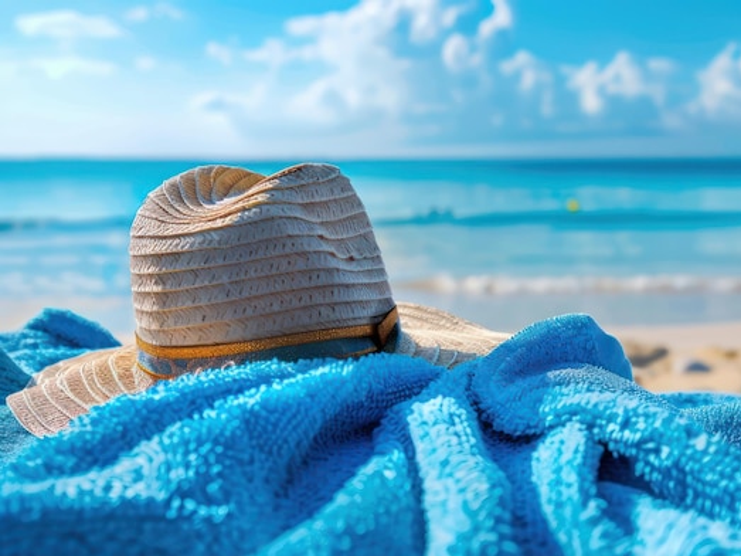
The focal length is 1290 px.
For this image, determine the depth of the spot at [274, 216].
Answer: roughly 86.7 centimetres
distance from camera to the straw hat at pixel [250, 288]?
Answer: roughly 86.0 centimetres
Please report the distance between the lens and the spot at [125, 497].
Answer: roughly 64.9 centimetres
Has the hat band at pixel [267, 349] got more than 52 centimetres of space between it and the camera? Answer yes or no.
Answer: yes
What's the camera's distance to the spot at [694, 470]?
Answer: roughly 65.4 centimetres
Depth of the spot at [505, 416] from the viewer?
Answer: roughly 73.0 centimetres
